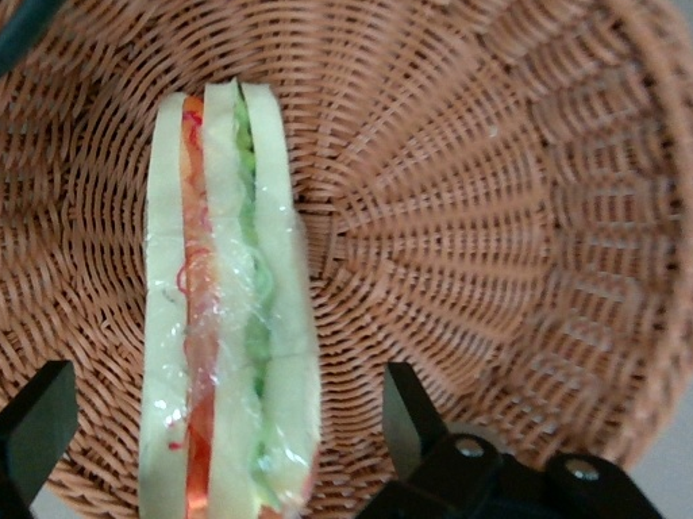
Which way along the image's horizontal axis does the round reddish-brown woven wicker basket at (482, 76) need to go to meet the triangular white-bread sandwich at (251, 335)? Reply with left or right.
Answer: left
Say whether the triangular white-bread sandwich at (251, 335) appears up or down from the round reddish-brown woven wicker basket at (482, 76) in the image.
Answer: down
